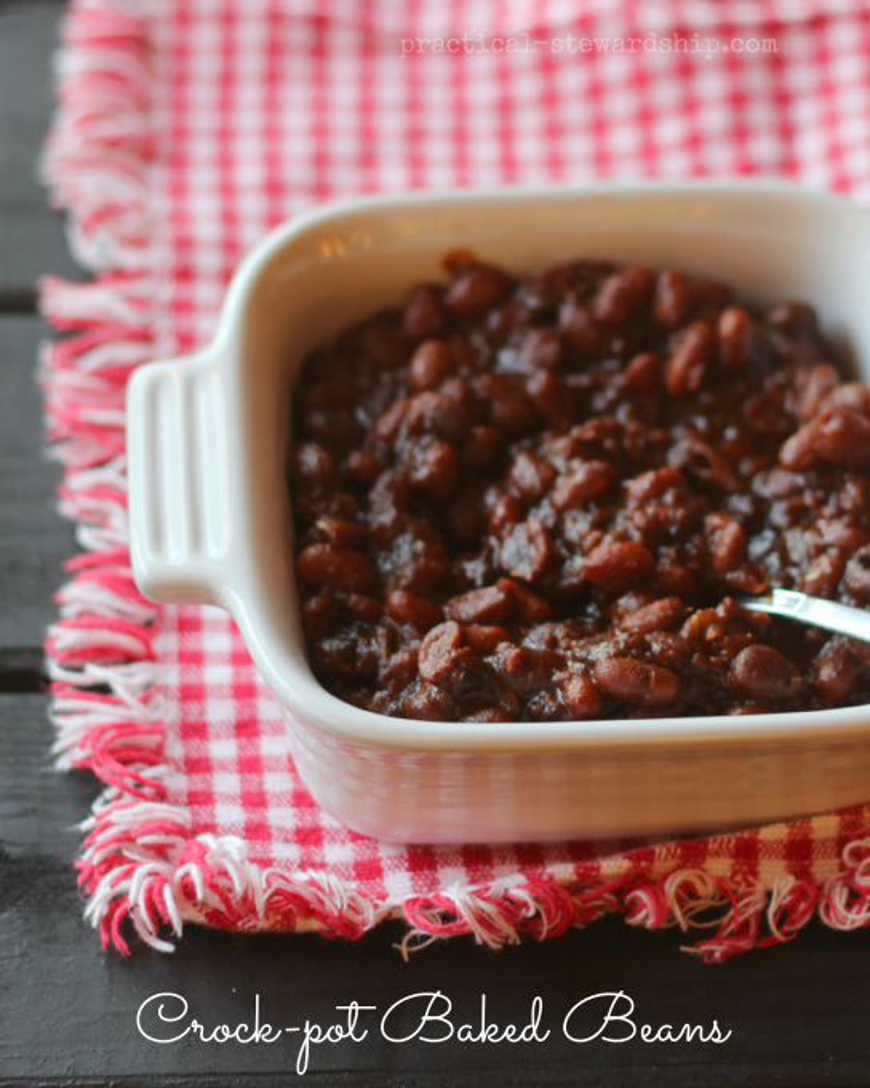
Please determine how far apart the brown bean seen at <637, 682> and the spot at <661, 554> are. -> 3.2 centimeters
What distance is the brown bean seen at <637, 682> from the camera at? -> 28.0 centimeters
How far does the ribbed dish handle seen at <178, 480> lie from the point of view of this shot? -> 29.5 centimeters
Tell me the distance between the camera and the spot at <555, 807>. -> 29.0 centimeters
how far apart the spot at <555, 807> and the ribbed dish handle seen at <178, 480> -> 8.2 centimeters
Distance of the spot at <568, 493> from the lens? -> 30.9 centimeters
